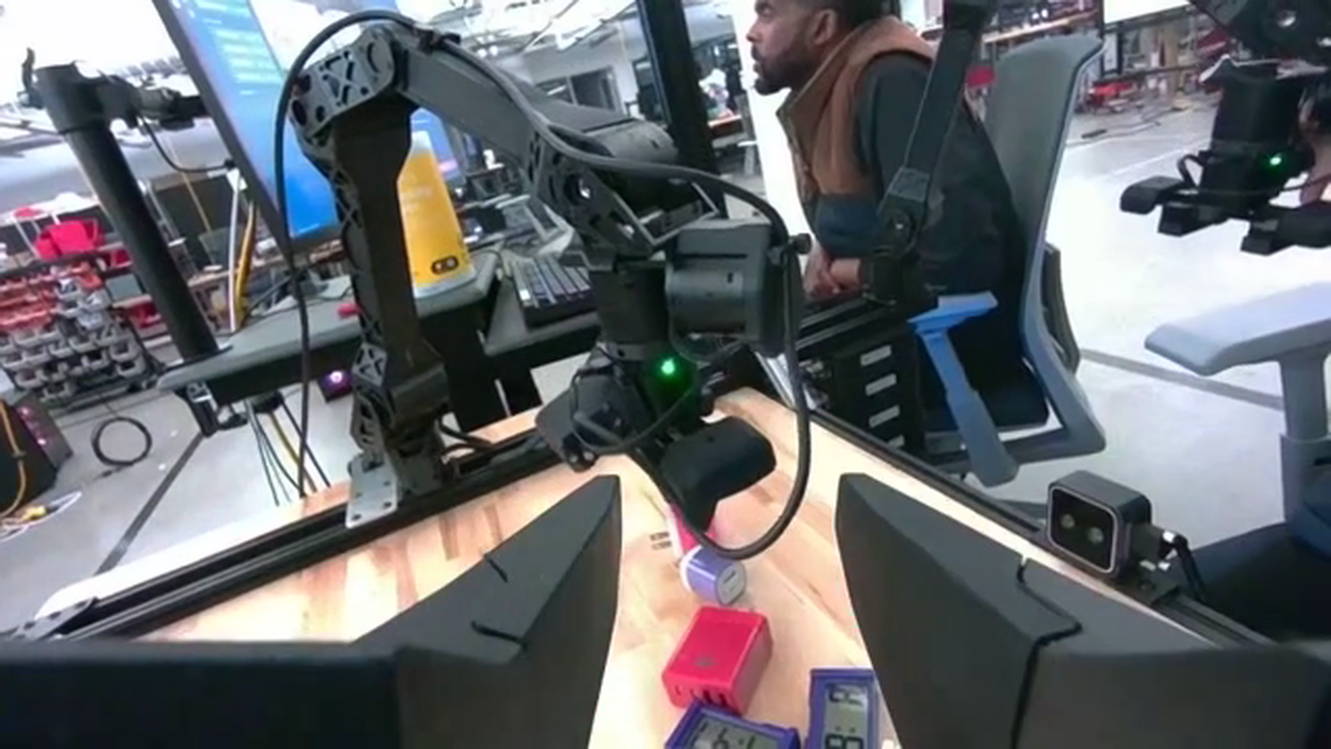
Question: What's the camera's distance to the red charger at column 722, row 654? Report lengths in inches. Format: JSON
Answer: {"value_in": 15.0}

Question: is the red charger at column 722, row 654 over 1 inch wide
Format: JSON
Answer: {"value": true}

